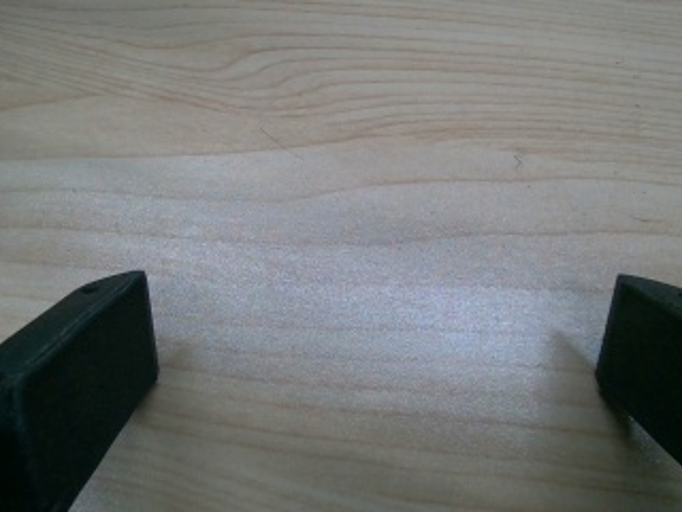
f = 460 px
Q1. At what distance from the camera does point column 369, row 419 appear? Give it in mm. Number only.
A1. 91

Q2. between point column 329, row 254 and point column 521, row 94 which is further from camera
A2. point column 521, row 94

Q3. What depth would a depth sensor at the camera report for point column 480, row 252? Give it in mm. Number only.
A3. 108

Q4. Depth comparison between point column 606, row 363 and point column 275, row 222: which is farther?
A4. point column 275, row 222

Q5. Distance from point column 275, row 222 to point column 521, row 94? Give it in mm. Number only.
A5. 79

